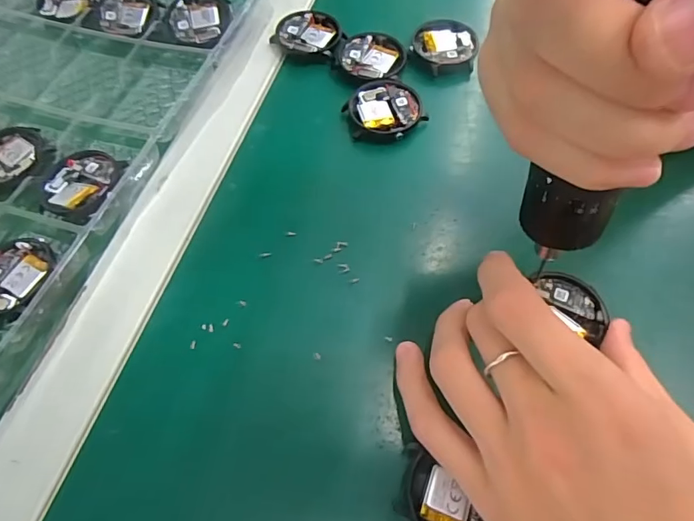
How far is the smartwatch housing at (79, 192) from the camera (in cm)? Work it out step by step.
Opposite edges: (103, 151), (56, 215)
Actual span ≈ 4.5 cm
Span in pixels = √((103 − 56)² + (215 − 151)²) = 79 px
Focal length ≈ 460 px
Distance from the camera = focal length × actual span / span in pixels = 460 × 4.5 / 79 = 26.2 cm
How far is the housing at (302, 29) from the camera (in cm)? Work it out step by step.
Opposite edges: (271, 37), (342, 36)
Actual span ≈ 5.0 cm
Span in pixels = √((342 − 271)² + (37 − 36)²) = 71 px
Distance from the camera = focal length × actual span / span in pixels = 460 × 5.0 / 71 = 32.4 cm
